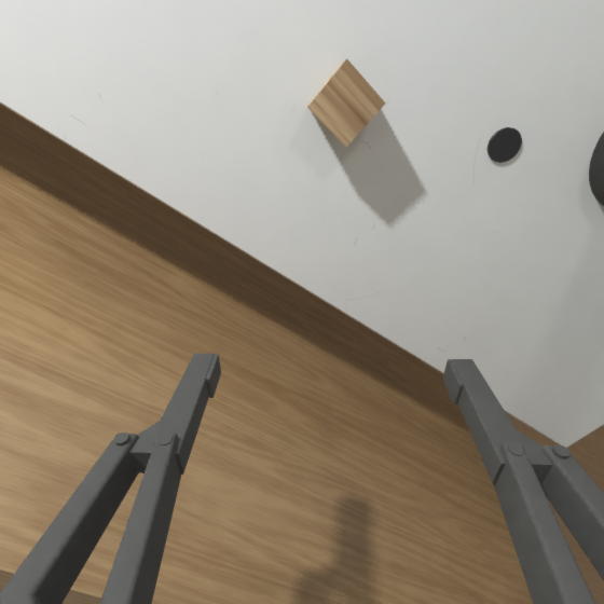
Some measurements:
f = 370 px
Looking at this frame, should the TCP go left to align with the spot at <540, 86>?

nope

Compute the distance from the fingertips to the coin. [centimetres] Just the number.

21.1

please estimate depth for the block
[centimetres] Just the number.

22.1

Need to align with the block: what's my horizontal and vertical correction? [centimetres] Just the number. Positive means left and down.

(-0.9, -10.0)

In which direction and by how much should the end effector translate sideways to align with the spot at <437, 8>? [centimetres] Just the number. Use signs: + is left.

-6.4

Is the spot at <1, 392> found on the right side of the jaws from the camera's view?

nope

From the fingertips, how far forward (along the gripper axis) is the spot at <540, 86>? [centimetres] Just the number.

15.8

The spot at <540, 86>: how far above or below the gripper axis, as the wrist camera sees it? [centimetres] Just the number. Count down as positive.

-10.8

